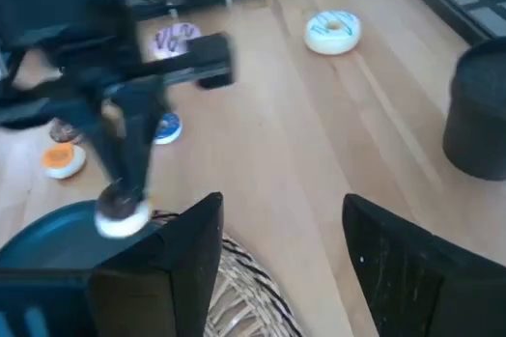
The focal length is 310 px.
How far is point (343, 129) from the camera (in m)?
0.385
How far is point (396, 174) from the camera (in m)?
0.339
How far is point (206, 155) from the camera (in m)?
0.390
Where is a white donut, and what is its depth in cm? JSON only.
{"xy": [334, 27], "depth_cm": 46.6}
